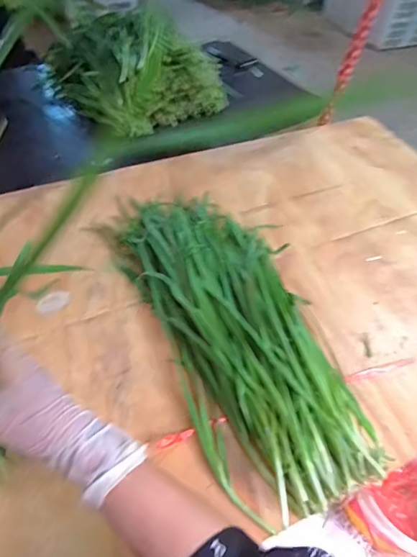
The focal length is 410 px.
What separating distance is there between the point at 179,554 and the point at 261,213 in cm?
52.3

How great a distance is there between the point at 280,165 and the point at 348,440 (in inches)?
20.83

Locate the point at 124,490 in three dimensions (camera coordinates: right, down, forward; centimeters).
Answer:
(-5.8, 14.5, 27.8)

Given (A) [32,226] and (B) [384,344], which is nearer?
(B) [384,344]

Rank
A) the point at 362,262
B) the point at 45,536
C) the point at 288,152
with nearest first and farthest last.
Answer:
the point at 45,536 → the point at 362,262 → the point at 288,152

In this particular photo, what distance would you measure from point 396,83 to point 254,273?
8.331 ft

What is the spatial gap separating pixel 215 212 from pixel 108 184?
0.662ft

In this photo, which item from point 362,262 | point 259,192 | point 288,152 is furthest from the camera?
point 288,152

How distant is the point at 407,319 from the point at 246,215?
11.30 inches

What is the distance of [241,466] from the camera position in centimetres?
42.7

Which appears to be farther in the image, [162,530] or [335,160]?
[335,160]

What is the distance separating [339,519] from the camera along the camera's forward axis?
84.8 centimetres

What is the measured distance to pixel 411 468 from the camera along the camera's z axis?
36.73 inches

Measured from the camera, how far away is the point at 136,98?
0.86 metres

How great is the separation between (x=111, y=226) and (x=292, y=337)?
0.34 metres

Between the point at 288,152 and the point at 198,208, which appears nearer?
the point at 198,208

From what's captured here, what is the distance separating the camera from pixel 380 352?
1.701 feet

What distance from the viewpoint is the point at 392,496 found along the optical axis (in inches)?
30.02

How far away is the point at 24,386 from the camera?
29.7 centimetres

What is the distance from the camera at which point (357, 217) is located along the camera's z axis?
68.7 centimetres

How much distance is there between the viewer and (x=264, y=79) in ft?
3.67

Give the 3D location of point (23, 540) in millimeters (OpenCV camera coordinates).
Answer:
(-171, 241, 376)

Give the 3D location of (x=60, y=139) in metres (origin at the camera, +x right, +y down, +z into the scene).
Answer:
(-0.284, -0.266, 0.785)
